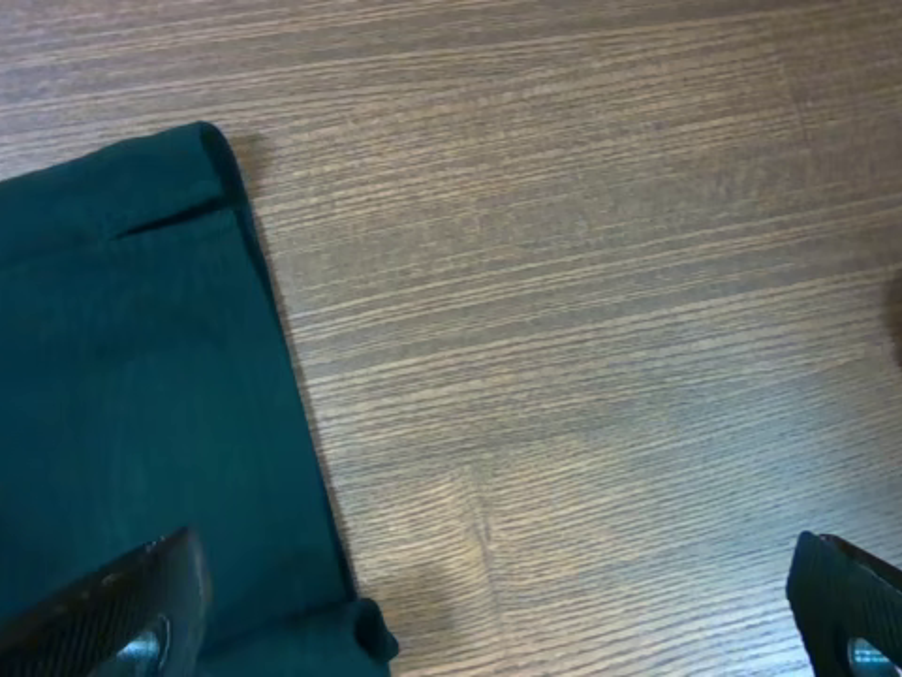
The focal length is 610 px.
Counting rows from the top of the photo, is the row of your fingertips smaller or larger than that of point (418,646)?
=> smaller
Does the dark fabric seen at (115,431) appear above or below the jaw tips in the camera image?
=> above
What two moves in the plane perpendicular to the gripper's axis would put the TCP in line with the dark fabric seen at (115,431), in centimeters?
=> 14.8 centimeters left; 5.4 centimeters down
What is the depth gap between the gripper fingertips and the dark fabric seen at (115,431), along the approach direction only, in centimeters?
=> 11.6 centimeters
